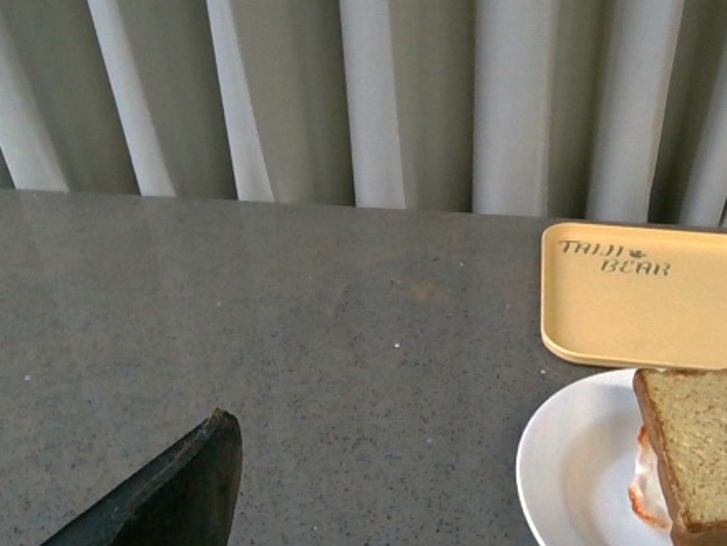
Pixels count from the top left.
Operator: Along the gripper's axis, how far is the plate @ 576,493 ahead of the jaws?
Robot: roughly 20.0 cm
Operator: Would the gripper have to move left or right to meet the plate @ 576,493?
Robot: right
